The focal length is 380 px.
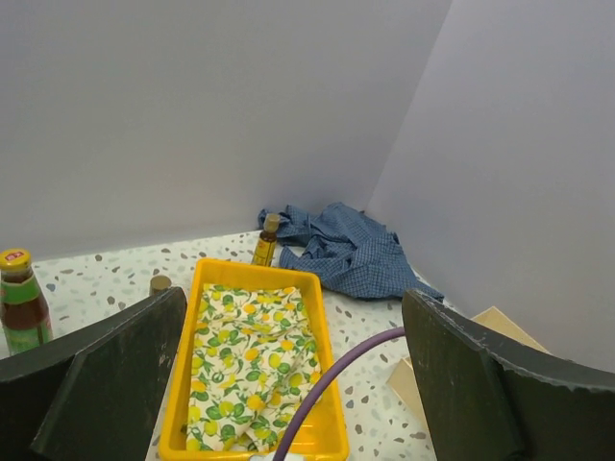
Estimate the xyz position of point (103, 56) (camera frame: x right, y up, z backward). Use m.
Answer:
(-0.331, 0.280, -0.584)

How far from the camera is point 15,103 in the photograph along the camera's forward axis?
55.9 cm

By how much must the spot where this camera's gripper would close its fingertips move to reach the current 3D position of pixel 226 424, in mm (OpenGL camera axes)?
(-111, -236, -361)

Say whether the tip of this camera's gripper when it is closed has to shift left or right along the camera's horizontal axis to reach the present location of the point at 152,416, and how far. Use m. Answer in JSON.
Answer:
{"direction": "left", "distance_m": 0.042}

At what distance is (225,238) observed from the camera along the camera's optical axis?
89.8cm

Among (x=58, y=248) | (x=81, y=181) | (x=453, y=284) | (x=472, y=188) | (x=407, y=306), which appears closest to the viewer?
(x=407, y=306)

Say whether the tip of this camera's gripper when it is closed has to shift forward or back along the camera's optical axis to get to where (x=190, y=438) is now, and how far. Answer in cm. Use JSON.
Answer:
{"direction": "forward", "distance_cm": 33.7}

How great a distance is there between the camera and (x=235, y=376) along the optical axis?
0.573 m

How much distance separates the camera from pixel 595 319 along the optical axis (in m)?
0.745

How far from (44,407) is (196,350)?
577 mm

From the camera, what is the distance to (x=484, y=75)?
0.864 meters

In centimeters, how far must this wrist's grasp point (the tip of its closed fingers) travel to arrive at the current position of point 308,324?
58.3

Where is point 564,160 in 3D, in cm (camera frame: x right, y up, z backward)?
(51.2, 14.8, -75.6)

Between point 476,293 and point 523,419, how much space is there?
963mm

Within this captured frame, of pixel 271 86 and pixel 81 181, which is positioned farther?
pixel 271 86

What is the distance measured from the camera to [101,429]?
87 mm

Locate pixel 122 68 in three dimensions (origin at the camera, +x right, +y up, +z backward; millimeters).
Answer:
(-314, 271, -608)

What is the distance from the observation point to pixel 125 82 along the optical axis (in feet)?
2.044

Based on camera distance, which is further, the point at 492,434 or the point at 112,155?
the point at 112,155

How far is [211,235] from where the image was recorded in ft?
3.078

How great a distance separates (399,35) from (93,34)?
64.5 centimetres

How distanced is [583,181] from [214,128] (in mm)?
745

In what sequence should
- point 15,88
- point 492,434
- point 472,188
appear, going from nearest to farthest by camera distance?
point 492,434 → point 15,88 → point 472,188

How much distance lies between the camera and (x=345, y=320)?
31.19 inches

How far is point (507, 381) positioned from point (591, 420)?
0.065 feet

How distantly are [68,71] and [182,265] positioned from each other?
396 millimetres

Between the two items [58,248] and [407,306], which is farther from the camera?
[58,248]
